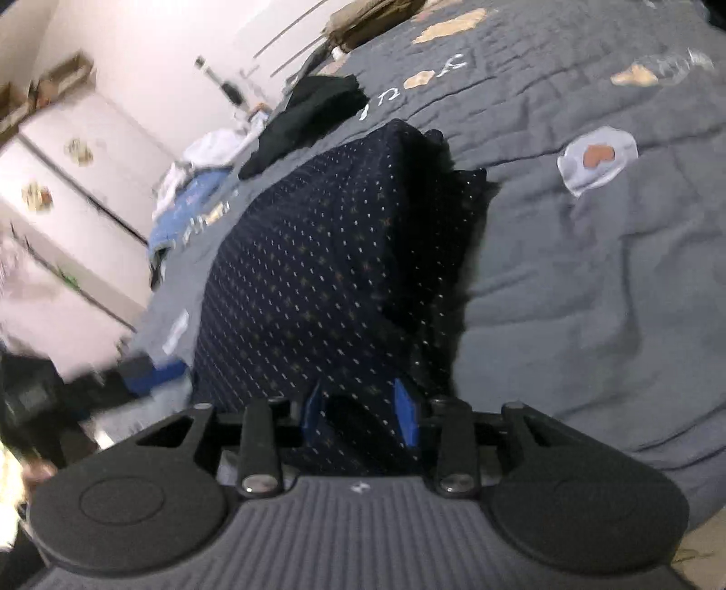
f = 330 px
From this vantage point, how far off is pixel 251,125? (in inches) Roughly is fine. Roughly 51 inches.
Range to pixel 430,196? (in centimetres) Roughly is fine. The camera is 21 centimetres from pixel 430,196.
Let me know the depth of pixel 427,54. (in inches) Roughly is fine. About 20 inches.
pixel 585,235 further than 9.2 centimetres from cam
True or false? True
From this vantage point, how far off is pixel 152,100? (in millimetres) Approximately 1751 millimetres.
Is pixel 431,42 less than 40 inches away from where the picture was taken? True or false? True
